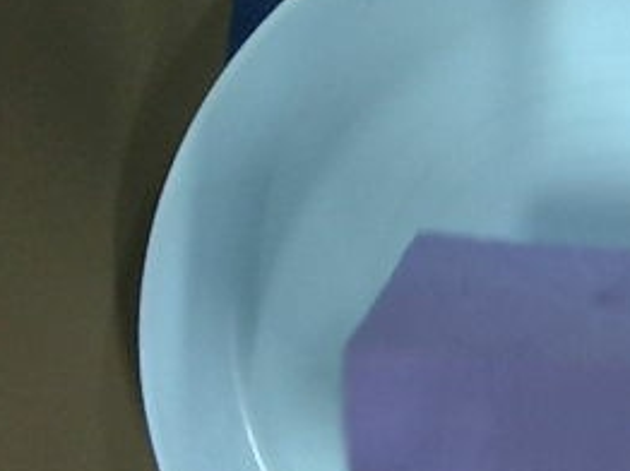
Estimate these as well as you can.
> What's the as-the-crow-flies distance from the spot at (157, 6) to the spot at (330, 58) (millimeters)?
About 42 mm apart.
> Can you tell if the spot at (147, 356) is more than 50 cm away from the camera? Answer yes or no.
No
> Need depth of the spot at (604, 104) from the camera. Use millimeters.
Its depth is about 221 mm.
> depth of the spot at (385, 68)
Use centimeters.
Close to 22.6 cm.
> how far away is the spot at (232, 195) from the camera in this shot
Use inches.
9.2 in.
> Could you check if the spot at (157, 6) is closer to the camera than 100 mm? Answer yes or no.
No
